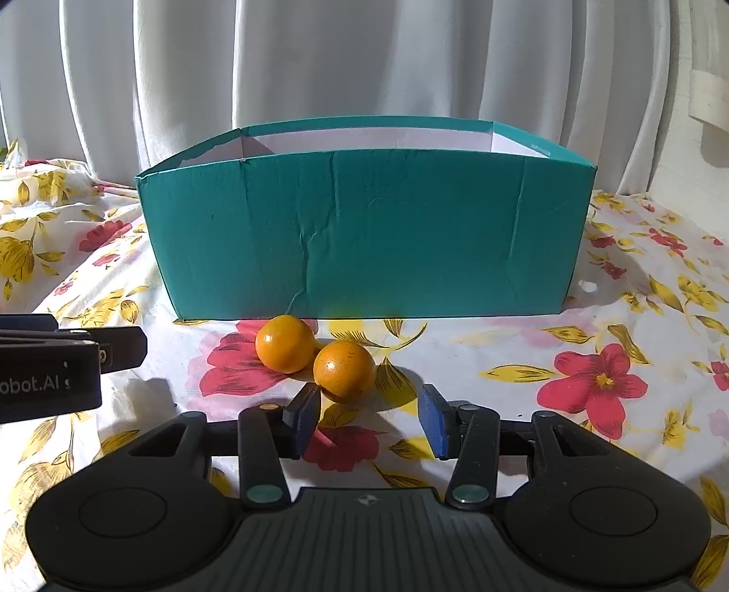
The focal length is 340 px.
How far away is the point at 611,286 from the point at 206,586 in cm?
32.9

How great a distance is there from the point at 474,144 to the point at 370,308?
24.2 centimetres

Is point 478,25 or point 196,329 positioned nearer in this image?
point 196,329

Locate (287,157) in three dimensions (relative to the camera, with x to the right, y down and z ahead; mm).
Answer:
(-39, -71, 167)

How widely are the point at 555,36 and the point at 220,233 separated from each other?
51.9 cm

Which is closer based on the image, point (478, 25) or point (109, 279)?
point (109, 279)

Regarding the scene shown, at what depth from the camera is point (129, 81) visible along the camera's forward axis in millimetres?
373

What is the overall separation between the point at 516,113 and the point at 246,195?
17.45 inches

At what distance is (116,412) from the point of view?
0.521ft

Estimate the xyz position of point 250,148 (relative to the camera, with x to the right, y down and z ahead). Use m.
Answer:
(-0.127, -0.165, 0.352)

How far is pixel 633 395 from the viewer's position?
15.8 cm

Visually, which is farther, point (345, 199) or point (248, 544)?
point (345, 199)

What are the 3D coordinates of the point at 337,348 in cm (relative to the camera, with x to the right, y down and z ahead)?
(-1.3, 2.5, 16.5)

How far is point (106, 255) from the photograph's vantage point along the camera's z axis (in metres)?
0.34

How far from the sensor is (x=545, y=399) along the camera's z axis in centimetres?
16.5

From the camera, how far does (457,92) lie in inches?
16.57

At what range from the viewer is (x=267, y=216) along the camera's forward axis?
186 mm

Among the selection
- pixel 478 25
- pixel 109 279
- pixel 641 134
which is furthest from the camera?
pixel 641 134

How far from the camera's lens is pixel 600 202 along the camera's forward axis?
1.444 ft

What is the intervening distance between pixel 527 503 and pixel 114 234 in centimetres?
53.3

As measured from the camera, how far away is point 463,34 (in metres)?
0.37

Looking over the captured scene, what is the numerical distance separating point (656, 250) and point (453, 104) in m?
0.34

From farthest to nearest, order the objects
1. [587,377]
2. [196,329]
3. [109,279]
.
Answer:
[109,279] → [196,329] → [587,377]
